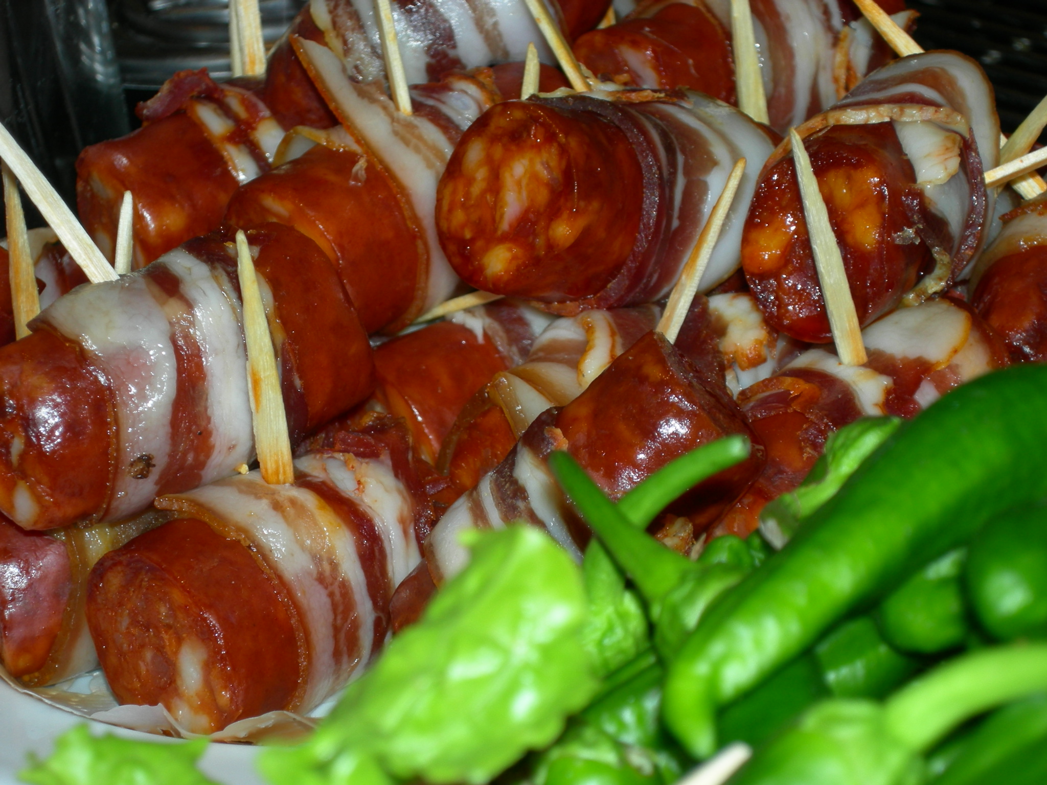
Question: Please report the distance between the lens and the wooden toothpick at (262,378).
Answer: 21.2 cm

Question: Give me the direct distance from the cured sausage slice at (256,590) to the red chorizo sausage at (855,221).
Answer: 10.6 cm

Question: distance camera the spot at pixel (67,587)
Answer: 21.0 cm

